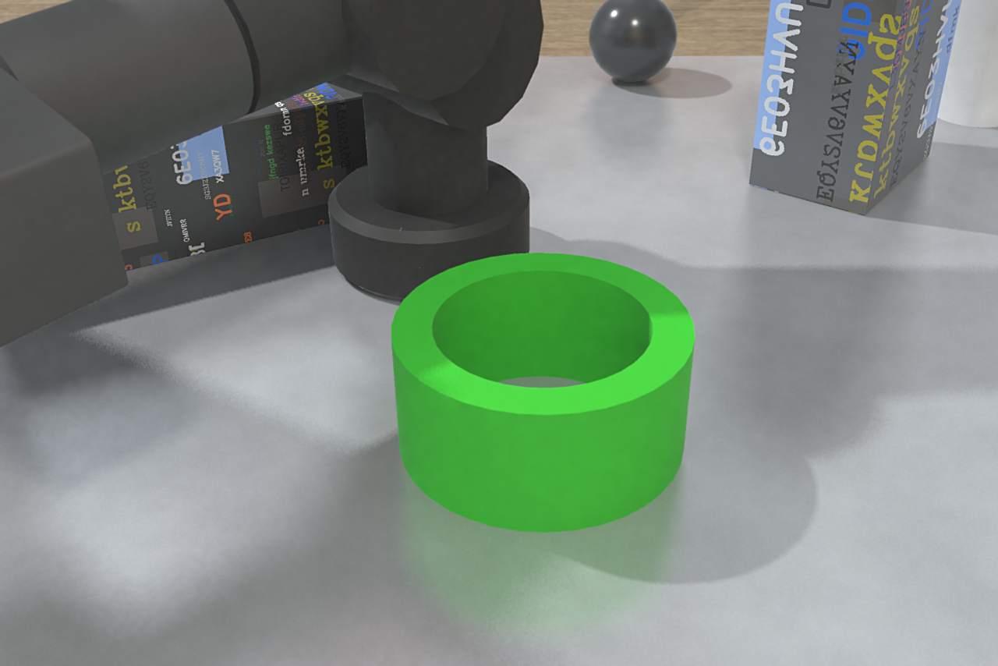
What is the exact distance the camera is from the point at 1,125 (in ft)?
0.96

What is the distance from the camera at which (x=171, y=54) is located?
1.134ft

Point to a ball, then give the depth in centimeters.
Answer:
[632,38], 68.5 centimeters

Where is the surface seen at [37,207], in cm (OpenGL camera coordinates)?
(-12.0, 3.3, -28.7)

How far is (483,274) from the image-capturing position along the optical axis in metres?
0.41

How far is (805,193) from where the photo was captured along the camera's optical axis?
22.37 inches

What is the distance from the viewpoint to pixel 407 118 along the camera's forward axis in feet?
1.51

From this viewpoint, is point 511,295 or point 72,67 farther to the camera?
point 511,295

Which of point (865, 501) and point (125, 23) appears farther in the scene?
point (865, 501)

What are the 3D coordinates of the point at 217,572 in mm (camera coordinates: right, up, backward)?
(-89, -75, -349)

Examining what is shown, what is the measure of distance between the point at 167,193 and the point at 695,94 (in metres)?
0.35

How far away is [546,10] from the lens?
392.8cm

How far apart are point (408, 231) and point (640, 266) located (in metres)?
0.11

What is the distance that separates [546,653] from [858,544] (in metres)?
0.11

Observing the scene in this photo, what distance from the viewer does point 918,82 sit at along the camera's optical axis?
0.55 metres

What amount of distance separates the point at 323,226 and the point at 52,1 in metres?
4.06

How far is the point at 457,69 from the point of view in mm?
416

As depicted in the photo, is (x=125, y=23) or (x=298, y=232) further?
(x=298, y=232)
